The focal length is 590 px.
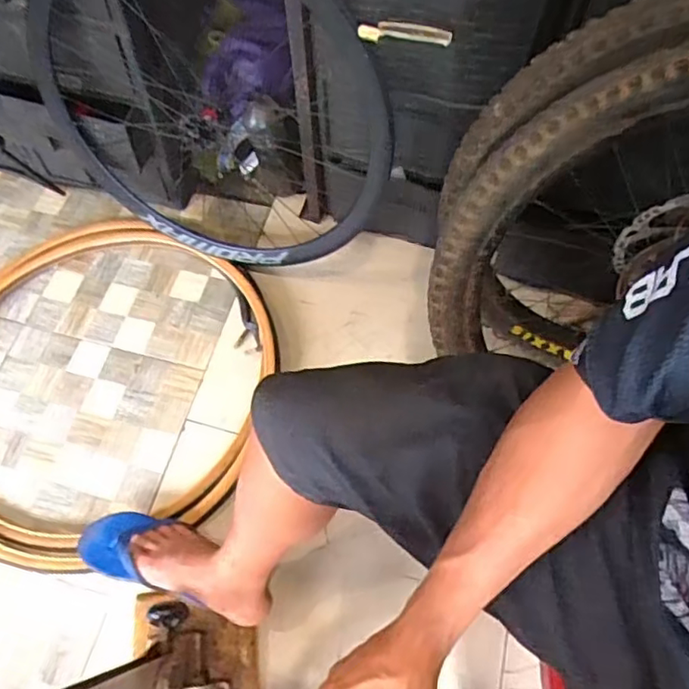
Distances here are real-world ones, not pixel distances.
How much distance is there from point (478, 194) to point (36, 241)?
101.0cm

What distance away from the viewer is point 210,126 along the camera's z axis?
91.7cm

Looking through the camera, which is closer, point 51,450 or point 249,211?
point 51,450

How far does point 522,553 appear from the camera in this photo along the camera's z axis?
44.8 cm

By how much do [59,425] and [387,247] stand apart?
0.721m

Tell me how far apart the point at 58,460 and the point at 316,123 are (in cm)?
75.4

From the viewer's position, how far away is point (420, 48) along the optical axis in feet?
2.502

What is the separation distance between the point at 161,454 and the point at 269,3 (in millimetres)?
841

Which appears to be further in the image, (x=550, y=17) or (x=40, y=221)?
(x=40, y=221)

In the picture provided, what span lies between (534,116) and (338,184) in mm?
508

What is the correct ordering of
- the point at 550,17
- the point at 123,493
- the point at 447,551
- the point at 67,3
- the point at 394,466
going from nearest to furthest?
the point at 447,551 < the point at 394,466 < the point at 550,17 < the point at 67,3 < the point at 123,493

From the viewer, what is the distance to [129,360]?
3.724 feet

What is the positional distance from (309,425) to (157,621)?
464mm

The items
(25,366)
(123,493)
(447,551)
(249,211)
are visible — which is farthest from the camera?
(249,211)

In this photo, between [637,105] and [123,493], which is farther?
[123,493]

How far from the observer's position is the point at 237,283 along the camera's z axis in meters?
1.186

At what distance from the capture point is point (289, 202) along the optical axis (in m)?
1.278

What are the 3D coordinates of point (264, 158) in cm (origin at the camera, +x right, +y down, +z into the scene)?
(-16.6, -38.6, 118.4)

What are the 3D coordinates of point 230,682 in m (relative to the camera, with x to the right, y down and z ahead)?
(-0.162, 0.473, 0.869)

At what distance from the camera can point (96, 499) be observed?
3.367 ft

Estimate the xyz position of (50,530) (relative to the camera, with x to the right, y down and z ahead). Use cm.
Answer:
(-49.5, 31.0, 99.7)

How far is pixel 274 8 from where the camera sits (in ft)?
3.356

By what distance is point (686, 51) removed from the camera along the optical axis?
581 millimetres
